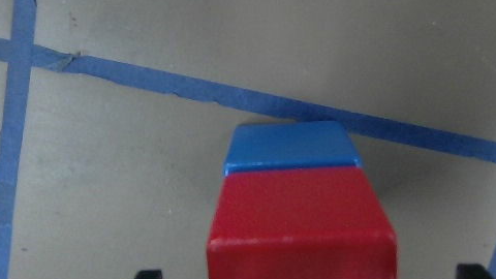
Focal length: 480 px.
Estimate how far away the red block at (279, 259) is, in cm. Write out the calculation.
True size ≈ 4.9 cm
Endpoints: (208, 259), (395, 259)
Size in the image = 395 - 208 = 187 px
Distance = focal length · true size / size in the image = 480 · 4.9 / 187 = 12.6 cm
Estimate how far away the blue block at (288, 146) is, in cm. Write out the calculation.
True size ≈ 4.7 cm
Endpoints: (228, 150), (352, 142)
Size in the image = √((352 - 228)² + (150 - 142)²) = 124 px
Distance = focal length · true size / size in the image = 480 · 4.7 / 124 = 18.2 cm
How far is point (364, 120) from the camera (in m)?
0.215
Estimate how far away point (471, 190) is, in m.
0.223
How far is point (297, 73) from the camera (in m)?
0.210
